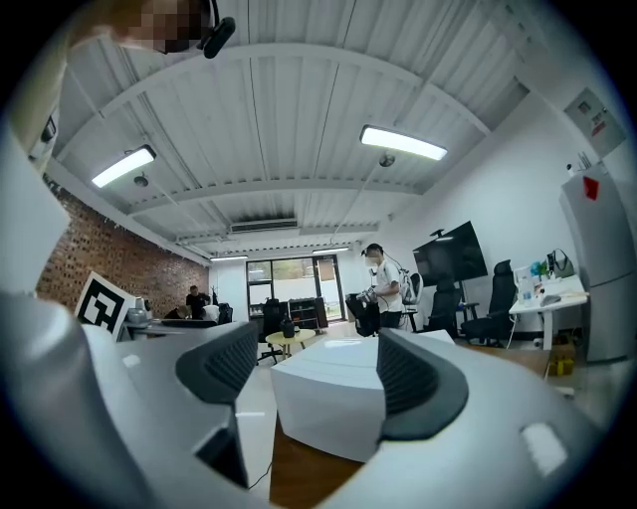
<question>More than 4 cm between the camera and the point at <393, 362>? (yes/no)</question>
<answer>Yes.</answer>
